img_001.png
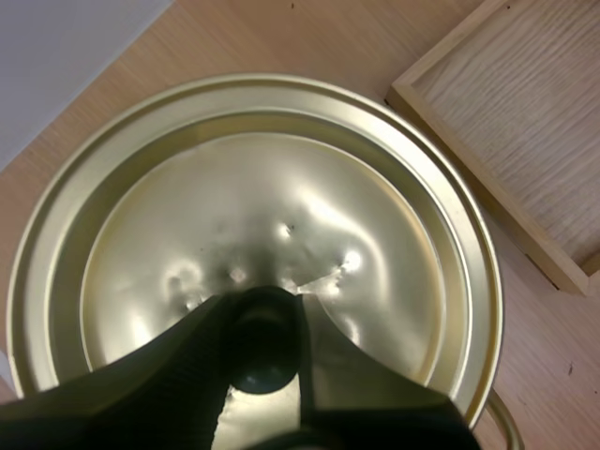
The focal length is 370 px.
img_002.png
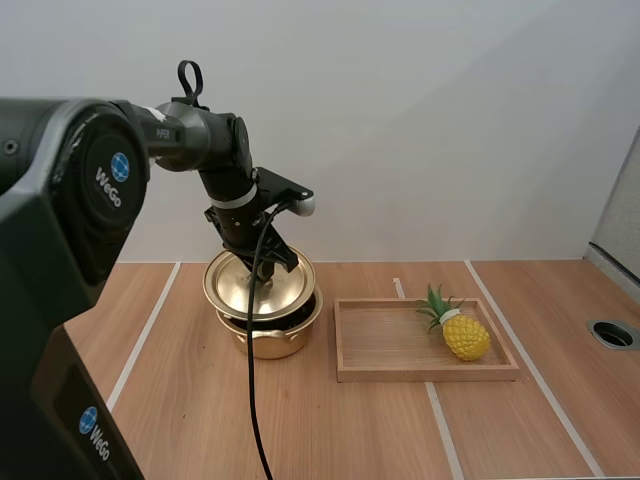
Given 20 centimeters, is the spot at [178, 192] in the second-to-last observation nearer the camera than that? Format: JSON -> {"answer": true}
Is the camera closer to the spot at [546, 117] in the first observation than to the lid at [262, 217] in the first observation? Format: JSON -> {"answer": false}
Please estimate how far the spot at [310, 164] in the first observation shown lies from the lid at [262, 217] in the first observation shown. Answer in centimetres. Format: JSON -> {"answer_cm": 3}
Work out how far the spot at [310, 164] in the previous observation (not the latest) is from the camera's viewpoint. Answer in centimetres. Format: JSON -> {"answer_cm": 15}
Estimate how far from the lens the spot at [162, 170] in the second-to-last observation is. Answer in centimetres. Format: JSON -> {"answer_cm": 15}
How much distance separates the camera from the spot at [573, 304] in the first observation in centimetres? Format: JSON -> {"answer_cm": 22}
